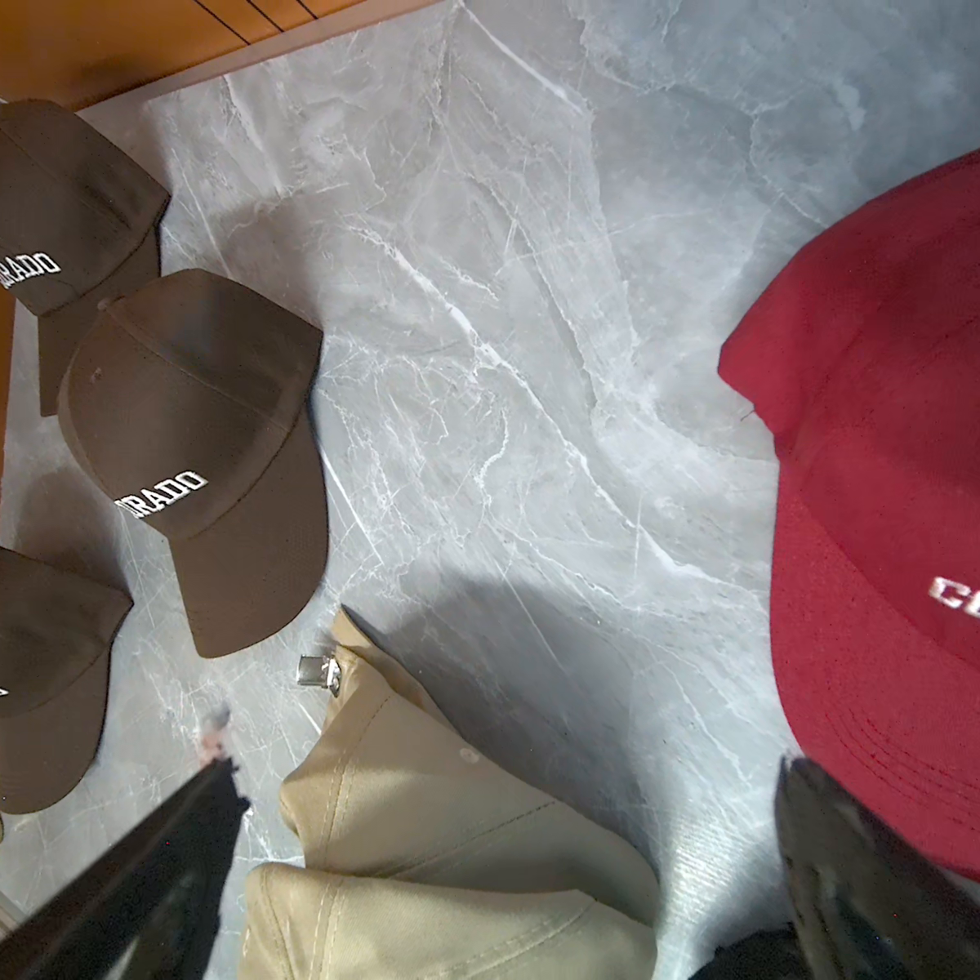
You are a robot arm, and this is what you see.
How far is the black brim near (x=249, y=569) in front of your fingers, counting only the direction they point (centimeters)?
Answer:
Something like 22.9 centimeters.
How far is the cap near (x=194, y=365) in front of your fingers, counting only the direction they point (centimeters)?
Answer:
Something like 23.3 centimeters.
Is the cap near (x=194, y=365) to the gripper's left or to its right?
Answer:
I'd say left.
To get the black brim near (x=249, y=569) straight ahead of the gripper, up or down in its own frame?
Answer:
Shift down.
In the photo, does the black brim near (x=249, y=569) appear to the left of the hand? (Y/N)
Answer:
Y
